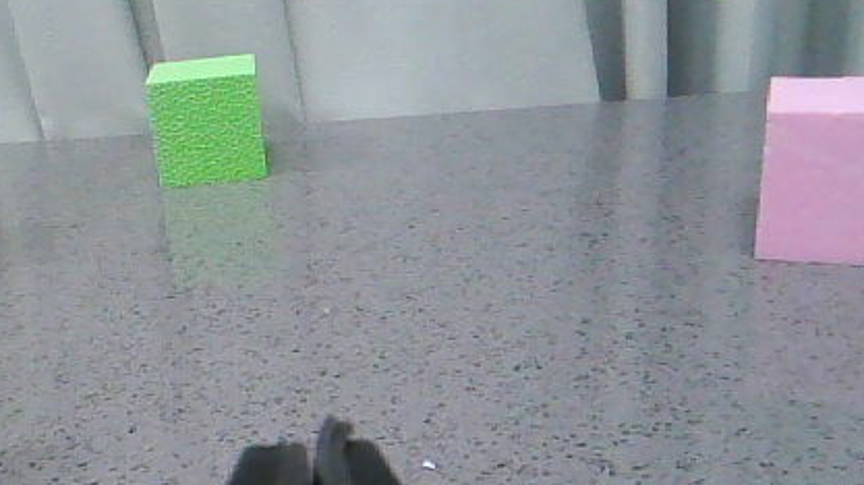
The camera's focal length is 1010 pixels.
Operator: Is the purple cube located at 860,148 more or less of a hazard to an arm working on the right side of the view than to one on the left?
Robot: more
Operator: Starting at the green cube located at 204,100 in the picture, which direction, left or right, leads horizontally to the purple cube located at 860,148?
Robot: right
